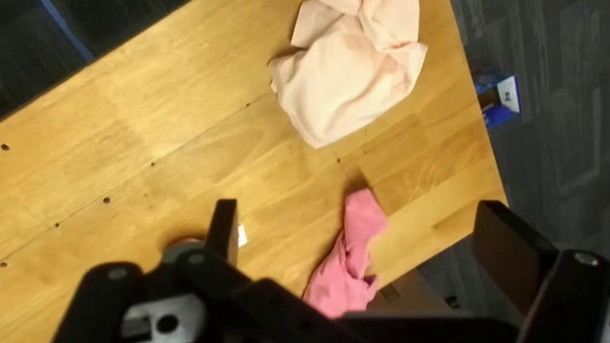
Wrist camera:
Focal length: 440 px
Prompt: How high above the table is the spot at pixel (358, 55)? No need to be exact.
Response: Approximately 5 centimeters

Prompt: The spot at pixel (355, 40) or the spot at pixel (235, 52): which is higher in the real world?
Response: The spot at pixel (355, 40)

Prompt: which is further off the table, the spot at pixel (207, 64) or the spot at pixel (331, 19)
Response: The spot at pixel (331, 19)

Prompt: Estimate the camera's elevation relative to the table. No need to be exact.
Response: Approximately 52 centimeters

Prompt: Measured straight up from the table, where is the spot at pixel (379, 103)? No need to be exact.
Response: Approximately 7 centimeters

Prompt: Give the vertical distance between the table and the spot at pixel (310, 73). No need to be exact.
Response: Approximately 5 centimeters

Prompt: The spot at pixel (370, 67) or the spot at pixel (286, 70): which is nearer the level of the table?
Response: The spot at pixel (286, 70)

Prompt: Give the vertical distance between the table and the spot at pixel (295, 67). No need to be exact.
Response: Approximately 4 centimeters

